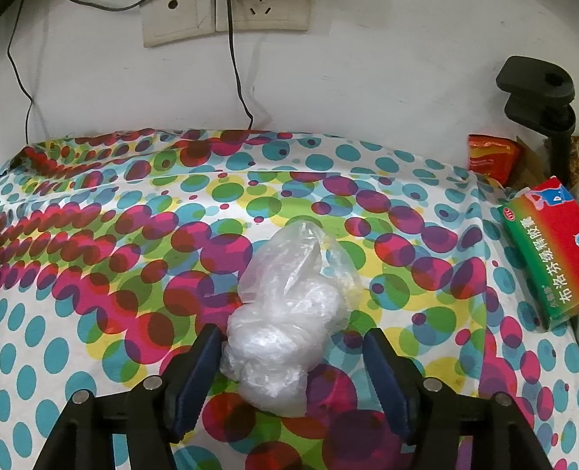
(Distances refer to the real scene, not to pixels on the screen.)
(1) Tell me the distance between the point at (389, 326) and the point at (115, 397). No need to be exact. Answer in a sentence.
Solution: The straight-line distance between the point at (389, 326) and the point at (115, 397) is 5 inches.
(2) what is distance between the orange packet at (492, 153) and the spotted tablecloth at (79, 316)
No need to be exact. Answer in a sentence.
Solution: The orange packet at (492, 153) and the spotted tablecloth at (79, 316) are 16 inches apart.
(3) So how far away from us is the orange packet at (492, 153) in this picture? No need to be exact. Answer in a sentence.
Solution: The distance between the lens and the orange packet at (492, 153) is 9 inches.
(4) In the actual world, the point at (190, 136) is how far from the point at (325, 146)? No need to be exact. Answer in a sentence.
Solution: From the point at (190, 136) to the point at (325, 146) it is 6 inches.
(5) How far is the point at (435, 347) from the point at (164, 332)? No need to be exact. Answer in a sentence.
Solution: The point at (435, 347) and the point at (164, 332) sit about 5 inches from each other.
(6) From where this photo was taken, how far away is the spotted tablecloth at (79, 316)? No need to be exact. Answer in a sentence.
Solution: Measured from the camera, the spotted tablecloth at (79, 316) is 5 inches away.
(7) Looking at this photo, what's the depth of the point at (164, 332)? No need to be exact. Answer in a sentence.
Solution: The camera is separated from the point at (164, 332) by 5 inches.
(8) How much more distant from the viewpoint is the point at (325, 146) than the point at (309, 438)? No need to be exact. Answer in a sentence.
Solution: From the viewpoint, the point at (325, 146) is farther than the point at (309, 438) by approximately 6 inches.
